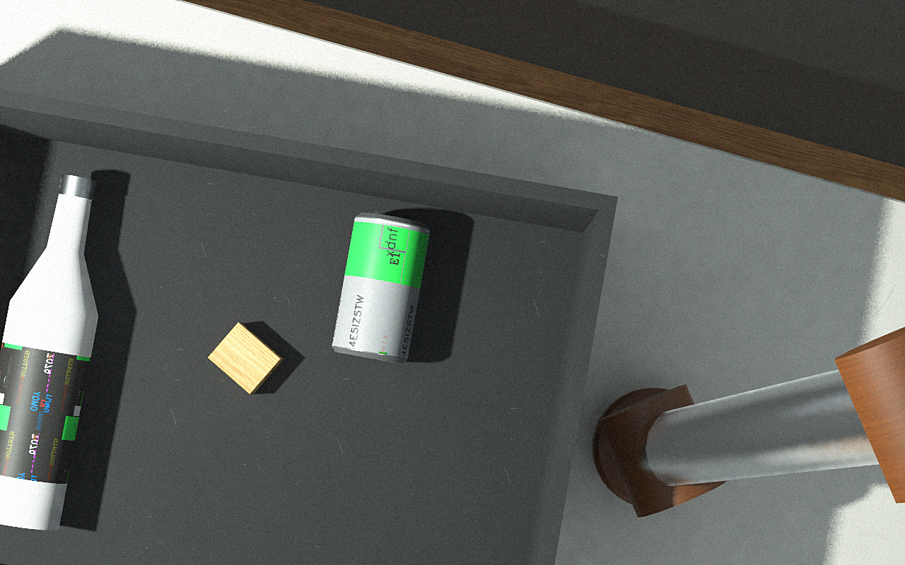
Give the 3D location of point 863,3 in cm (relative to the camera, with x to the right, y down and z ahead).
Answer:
(36.6, -24.8, 178.6)

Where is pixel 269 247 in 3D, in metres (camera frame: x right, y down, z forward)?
(-0.161, -0.031, 1.772)

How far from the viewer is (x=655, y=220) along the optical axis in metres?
1.77

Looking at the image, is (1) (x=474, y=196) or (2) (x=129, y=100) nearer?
(1) (x=474, y=196)

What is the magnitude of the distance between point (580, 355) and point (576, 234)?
0.801 feet

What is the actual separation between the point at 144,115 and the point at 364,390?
1.127 ft

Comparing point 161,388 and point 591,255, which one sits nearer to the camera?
point 591,255

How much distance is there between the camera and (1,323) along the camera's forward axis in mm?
1770

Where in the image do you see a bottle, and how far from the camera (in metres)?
[47, 367], 1.693 metres

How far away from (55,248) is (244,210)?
0.553ft

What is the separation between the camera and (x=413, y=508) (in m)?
1.76

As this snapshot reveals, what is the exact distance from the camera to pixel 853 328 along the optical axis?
1766 mm

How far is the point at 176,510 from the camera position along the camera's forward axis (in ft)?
5.77

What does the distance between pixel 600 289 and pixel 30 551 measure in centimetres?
57.5

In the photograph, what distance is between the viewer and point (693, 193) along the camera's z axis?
1774mm

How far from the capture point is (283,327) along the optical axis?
1.77m

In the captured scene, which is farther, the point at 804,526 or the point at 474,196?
the point at 804,526

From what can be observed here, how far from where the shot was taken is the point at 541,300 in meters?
1.77
